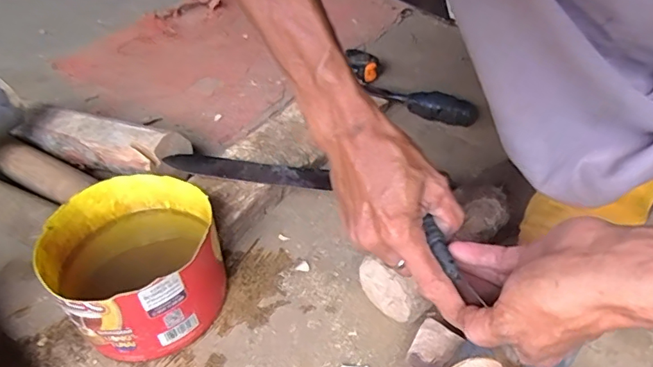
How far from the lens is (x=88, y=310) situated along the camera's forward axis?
0.391m

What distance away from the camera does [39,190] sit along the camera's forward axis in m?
0.590

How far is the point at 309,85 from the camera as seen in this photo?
1.106 ft

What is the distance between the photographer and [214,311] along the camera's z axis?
0.472 meters

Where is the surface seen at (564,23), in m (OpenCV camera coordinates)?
(0.123, -0.083, 0.267)

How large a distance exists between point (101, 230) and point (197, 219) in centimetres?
9.8

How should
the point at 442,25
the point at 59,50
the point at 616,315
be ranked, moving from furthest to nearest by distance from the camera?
the point at 59,50 → the point at 442,25 → the point at 616,315

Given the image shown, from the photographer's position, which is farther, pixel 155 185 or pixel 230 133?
pixel 230 133

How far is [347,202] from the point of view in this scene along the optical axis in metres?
0.348

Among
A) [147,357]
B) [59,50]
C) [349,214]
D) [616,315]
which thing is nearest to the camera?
[616,315]

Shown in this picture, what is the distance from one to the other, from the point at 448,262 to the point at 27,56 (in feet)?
3.420

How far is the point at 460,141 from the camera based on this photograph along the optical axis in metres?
0.676

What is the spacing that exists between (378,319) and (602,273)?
253 mm

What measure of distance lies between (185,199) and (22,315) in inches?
7.99

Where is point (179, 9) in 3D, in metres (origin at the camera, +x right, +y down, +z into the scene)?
(-0.300, -0.356, 1.017)

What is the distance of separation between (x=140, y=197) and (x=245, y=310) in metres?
0.159

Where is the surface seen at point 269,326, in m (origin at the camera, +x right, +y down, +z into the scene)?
(-0.054, 0.135, 0.468)

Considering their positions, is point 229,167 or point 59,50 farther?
point 59,50

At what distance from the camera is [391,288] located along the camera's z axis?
432 mm

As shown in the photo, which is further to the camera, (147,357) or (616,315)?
(147,357)

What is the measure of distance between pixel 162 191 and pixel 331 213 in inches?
7.43

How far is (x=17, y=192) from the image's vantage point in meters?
0.564

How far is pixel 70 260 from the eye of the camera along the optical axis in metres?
0.473
